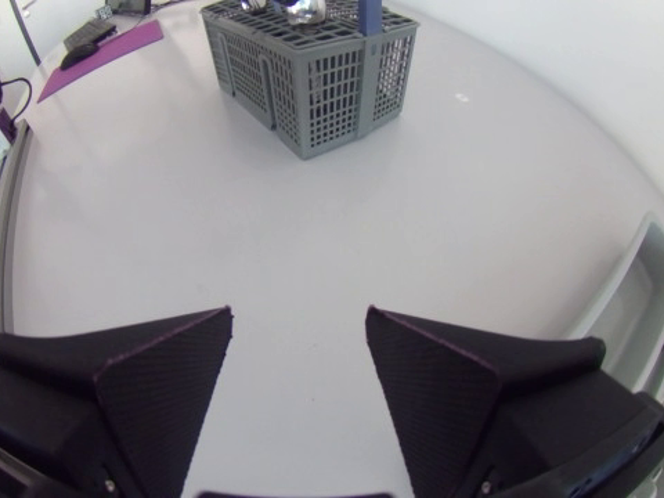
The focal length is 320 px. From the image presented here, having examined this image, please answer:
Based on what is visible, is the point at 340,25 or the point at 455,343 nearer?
the point at 455,343

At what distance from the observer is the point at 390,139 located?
318mm

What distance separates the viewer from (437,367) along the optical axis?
6.8 centimetres

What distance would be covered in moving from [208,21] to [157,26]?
522 mm

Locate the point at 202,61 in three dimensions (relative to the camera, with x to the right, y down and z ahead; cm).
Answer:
(-21.1, -31.3, 42.5)

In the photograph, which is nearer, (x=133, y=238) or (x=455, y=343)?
(x=455, y=343)

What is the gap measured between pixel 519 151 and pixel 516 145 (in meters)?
0.01

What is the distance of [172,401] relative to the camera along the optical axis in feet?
0.21

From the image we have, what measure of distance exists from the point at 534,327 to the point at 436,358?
20.7 cm

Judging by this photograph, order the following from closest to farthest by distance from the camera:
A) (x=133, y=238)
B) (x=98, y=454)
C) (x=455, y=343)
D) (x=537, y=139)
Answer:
(x=98, y=454), (x=455, y=343), (x=133, y=238), (x=537, y=139)

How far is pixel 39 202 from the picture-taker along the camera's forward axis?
0.883 feet

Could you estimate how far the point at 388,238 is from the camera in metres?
0.25

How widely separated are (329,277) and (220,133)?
0.21 m

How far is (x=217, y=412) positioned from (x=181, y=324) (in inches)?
5.50

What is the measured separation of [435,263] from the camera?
24.3 centimetres

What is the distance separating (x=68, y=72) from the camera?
480 millimetres

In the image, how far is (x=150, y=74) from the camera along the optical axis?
41.6 centimetres

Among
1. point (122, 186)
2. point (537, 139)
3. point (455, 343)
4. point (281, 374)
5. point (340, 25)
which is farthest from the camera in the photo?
point (537, 139)

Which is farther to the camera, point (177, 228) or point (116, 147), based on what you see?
point (116, 147)

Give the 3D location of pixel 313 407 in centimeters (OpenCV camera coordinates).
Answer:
(-1.0, 10.3, 18.7)

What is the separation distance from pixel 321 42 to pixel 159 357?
8.91 inches

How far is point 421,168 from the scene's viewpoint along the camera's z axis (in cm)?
29.6

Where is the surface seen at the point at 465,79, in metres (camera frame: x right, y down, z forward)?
(0.213, -0.257, 0.405)
